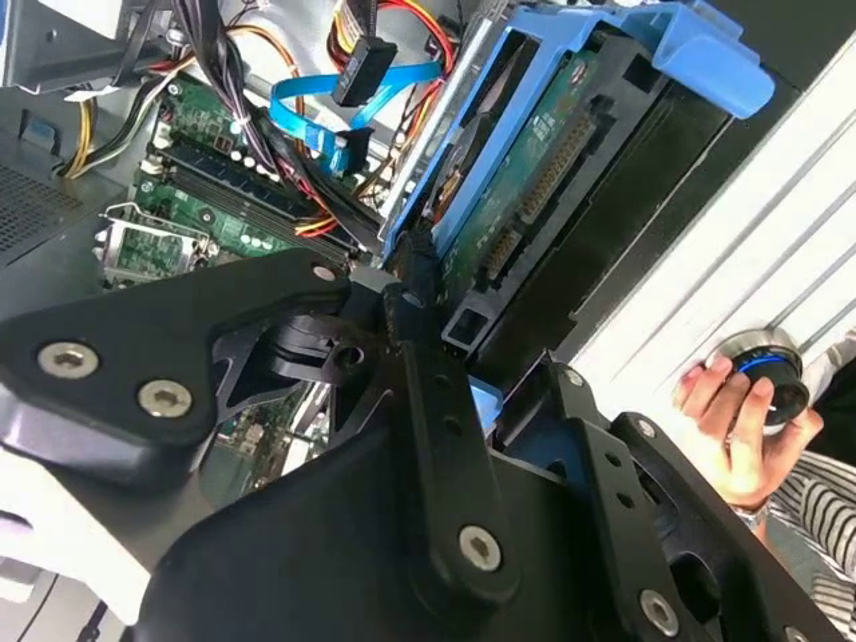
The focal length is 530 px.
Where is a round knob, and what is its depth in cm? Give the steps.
Location: (765, 365)
Opposite edges: (742, 330), (797, 415)
Size in pixels = sqrt((797 - 742)^2 + (415 - 330)^2) = 101 px
Actual size: about 7.6 cm
Depth = focal length * actual size / size in pixels = 530 * 7.6 / 101 = 39.9 cm
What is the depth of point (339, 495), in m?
0.07
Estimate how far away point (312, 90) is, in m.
0.23
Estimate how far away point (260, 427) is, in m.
0.45
